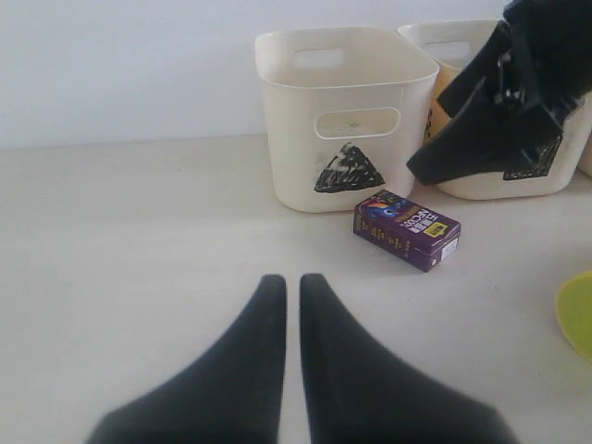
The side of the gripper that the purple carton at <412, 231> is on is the right.
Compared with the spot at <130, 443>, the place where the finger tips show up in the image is higher.
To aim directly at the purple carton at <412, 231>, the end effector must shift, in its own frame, down.
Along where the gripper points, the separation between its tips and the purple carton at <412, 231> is 26.2 cm.
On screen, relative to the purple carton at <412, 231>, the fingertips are lower.
